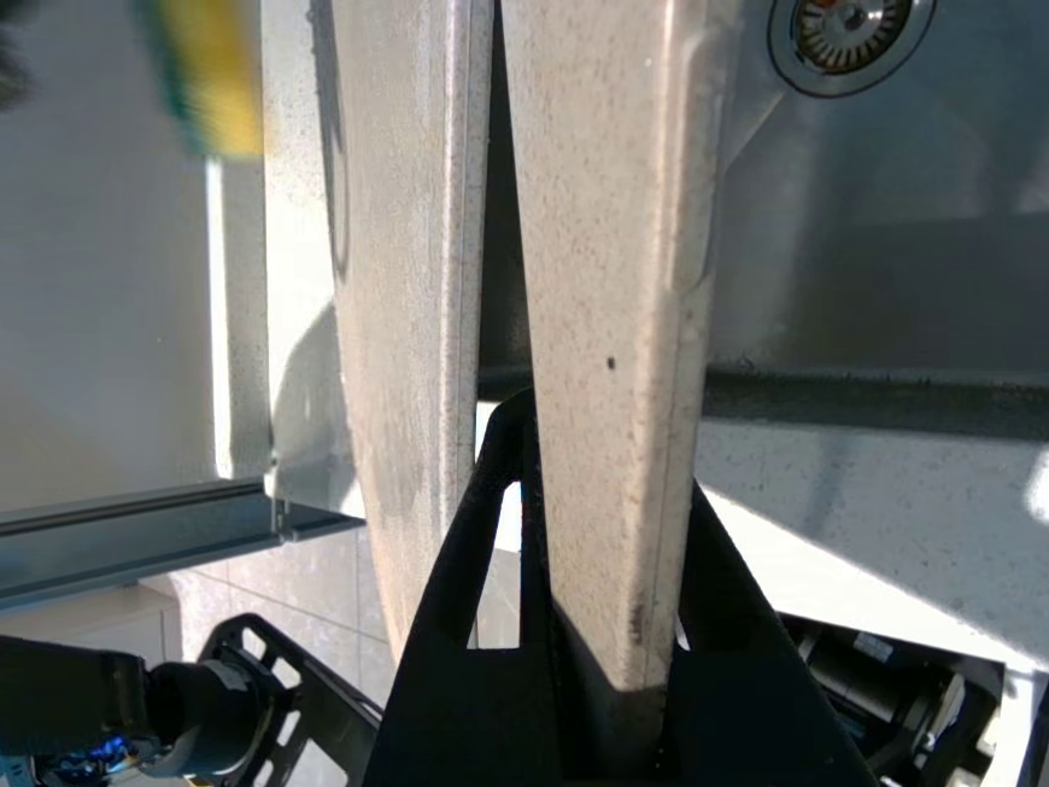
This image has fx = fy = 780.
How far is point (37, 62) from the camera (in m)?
0.603
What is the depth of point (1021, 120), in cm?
47.2
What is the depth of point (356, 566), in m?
1.939
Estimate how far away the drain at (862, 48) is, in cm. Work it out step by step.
Physical size ≈ 9.9 cm
Edge pixels: (771, 48), (913, 48)
Size in the image = 913 - 771 = 142 px
Depth = focal length * physical size / size in the image = 780 * 9.9 / 142 = 54.4 cm
